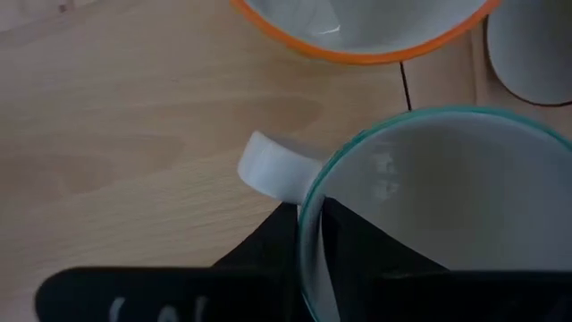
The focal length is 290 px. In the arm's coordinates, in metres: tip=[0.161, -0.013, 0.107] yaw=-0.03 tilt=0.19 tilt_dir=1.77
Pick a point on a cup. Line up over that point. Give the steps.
Cup: at (529, 26)
Where the gripper would land: (309, 174)
Error right in the picture ~ 0.138 m
Error up in the picture ~ 0.092 m
Picture right, in the arm's axes = (cos(yaw), sin(yaw)) = (cos(-0.03), sin(-0.03)) = (1.000, -0.030)
Picture up, in the arm's axes = (-sin(yaw), cos(yaw)) = (0.030, 1.000)
Move = error right * picture right + error up * picture up = 0.138 * (1.000, -0.030) + 0.092 * (0.030, 1.000) = (0.141, 0.088) m
Goal = tip + move = (0.161, -0.013) + (0.141, 0.088) = (0.302, 0.075) m
Length of the move = sqrt(0.141**2 + 0.088**2) = 0.166 m
Lined up already (within 0.02 m)? 0.166 >= 0.02, so no
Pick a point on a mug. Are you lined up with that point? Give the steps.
Mug: at (352, 31)
Where the gripper would land: (309, 174)
Error right in the picture ~ 0.023 m
Error up in the picture ~ 0.084 m
Picture right, in the arm's axes = (cos(yaw), sin(yaw)) = (cos(-0.03), sin(-0.03)) = (1.000, -0.030)
Picture up, in the arm's axes = (-sin(yaw), cos(yaw)) = (0.030, 1.000)
Move = error right * picture right + error up * picture up = 0.023 * (1.000, -0.030) + 0.084 * (0.030, 1.000) = (0.026, 0.083) m
Goal = tip + move = (0.161, -0.013) + (0.026, 0.083) = (0.187, 0.070) m
Length of the move = sqrt(0.026**2 + 0.083**2) = 0.087 m
Lined up (within 0.02 m)? 0.087 >= 0.02, so no
